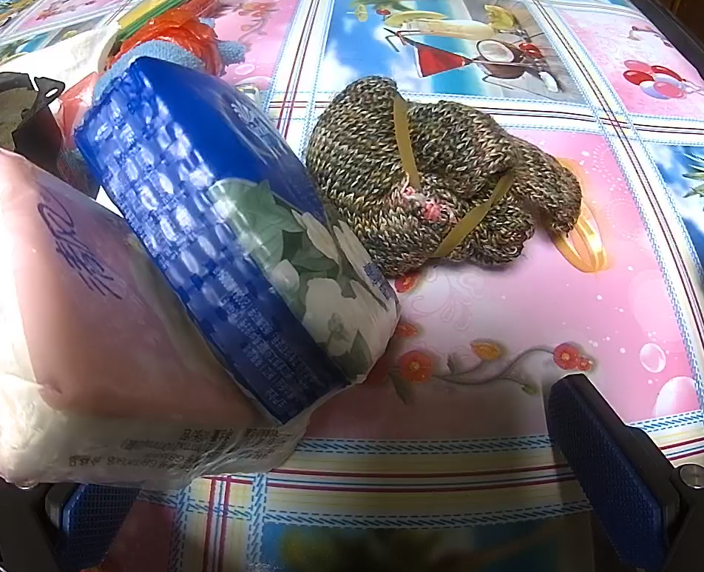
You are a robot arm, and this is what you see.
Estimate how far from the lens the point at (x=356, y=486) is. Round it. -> 0.11 meters
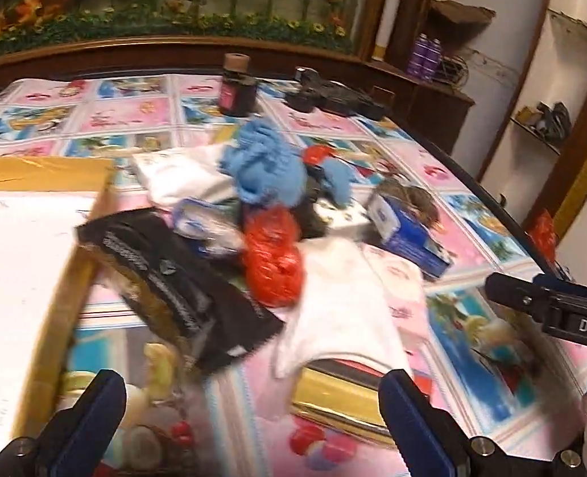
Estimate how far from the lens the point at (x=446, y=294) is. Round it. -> 0.29 meters
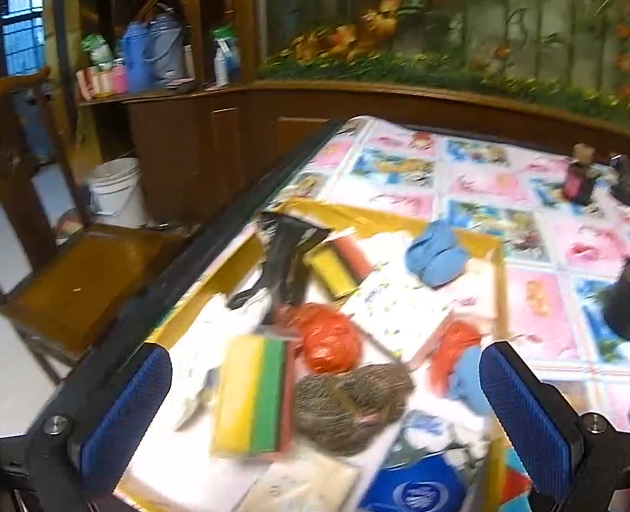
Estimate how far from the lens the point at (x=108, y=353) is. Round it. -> 0.27 meters
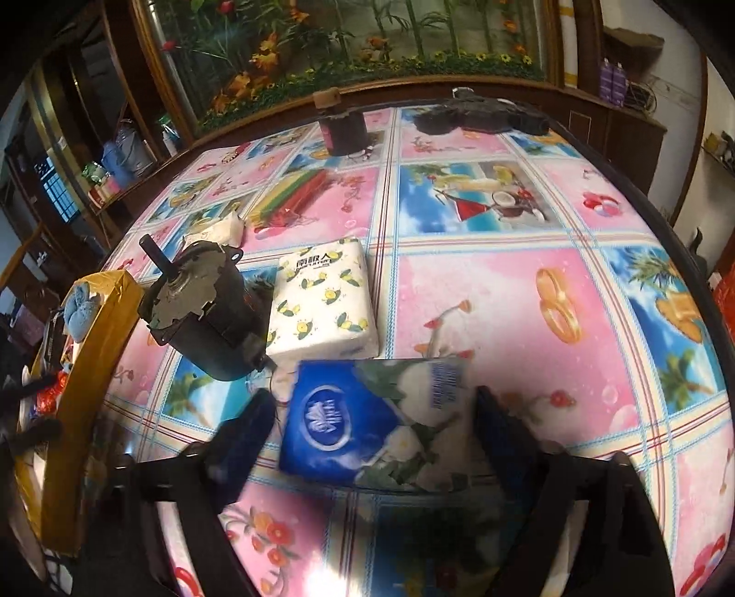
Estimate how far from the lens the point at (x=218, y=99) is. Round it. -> 0.93 meters
